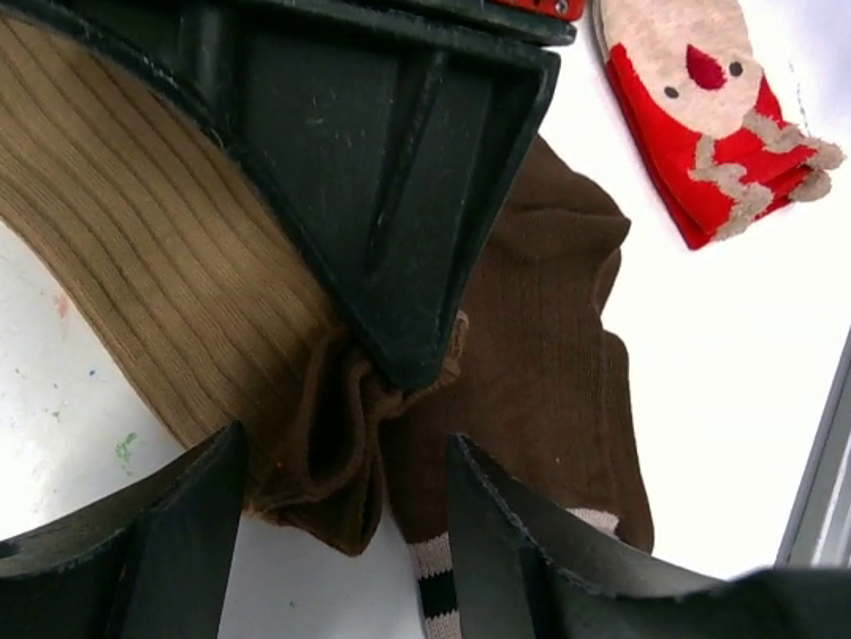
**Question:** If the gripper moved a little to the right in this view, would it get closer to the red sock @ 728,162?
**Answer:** yes

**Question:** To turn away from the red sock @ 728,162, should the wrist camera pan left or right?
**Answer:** left

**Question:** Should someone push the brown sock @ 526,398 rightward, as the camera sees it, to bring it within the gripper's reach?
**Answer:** no

